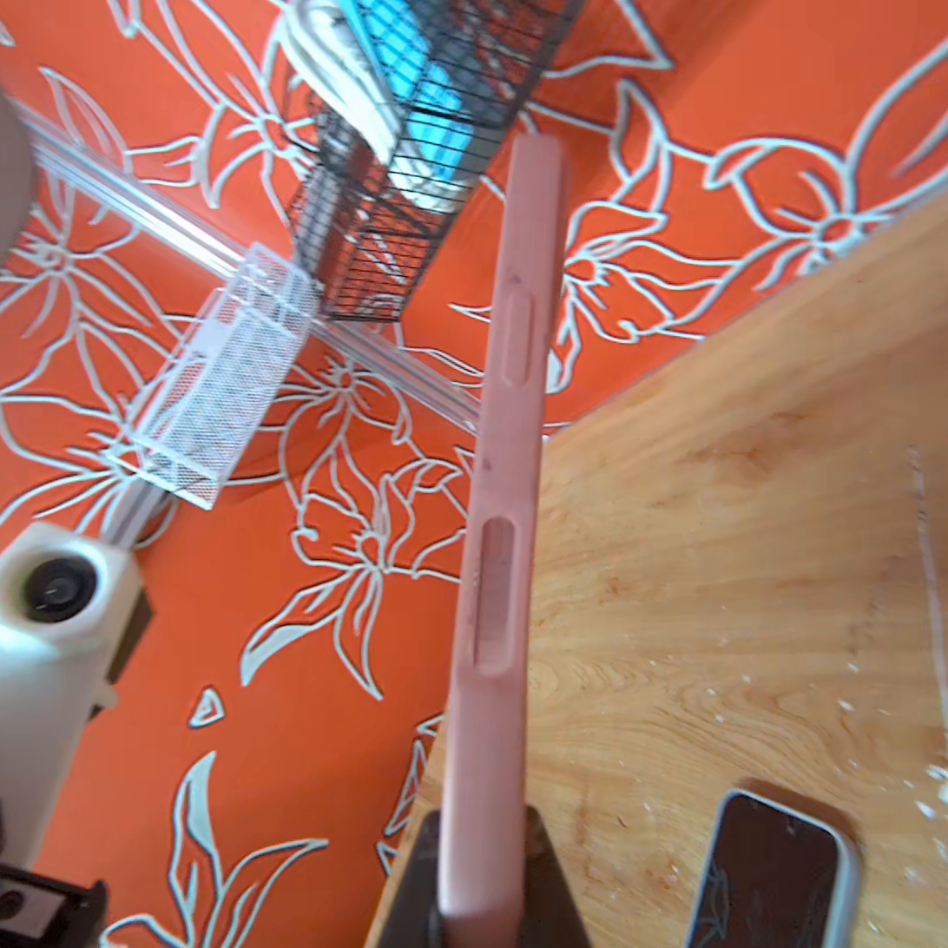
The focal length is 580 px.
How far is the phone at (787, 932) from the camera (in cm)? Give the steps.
True span ≈ 7.3 cm
Opposite edges: (696, 914), (846, 945)
Apparent span = √((846 - 696)² + (945 - 914)²) = 153 px
Distance = focal length · true span / apparent span = 580 · 7.3 / 153 = 27.7 cm
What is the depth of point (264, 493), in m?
0.752
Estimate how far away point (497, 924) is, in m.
0.067
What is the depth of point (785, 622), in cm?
34.9
